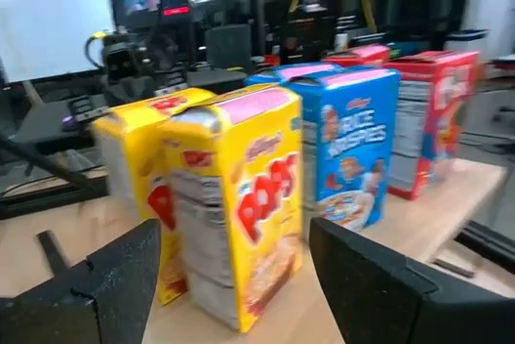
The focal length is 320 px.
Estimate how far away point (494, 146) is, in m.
2.598
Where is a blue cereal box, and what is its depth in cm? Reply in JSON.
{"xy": [349, 96], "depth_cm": 22.5}
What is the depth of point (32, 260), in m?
0.529
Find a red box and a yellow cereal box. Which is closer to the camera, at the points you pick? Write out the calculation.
Red box: pixel (371, 54), depth ≈ 34.4 cm
Yellow cereal box: pixel (232, 138), depth ≈ 15.6 cm
Compare the depths: 15.6 < 34.4
Answer: yellow cereal box
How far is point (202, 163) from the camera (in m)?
0.156
